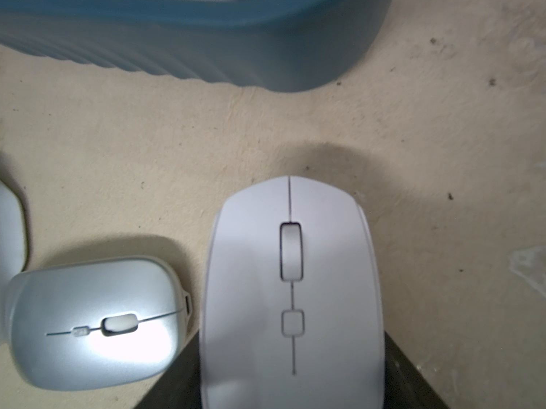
- Along whichever side is longest, how long is the silver mouse at [96, 321]? Roughly is fine. Answer in a sentence.
- The overall length of the silver mouse at [96, 321] works out to 10 cm.
- Would you say the silver mouse at [96, 321] or the white mouse at [292, 276] is farther from the camera? Answer in a sentence.
- Between the silver mouse at [96, 321] and the white mouse at [292, 276], the more distant from the lens is the silver mouse.
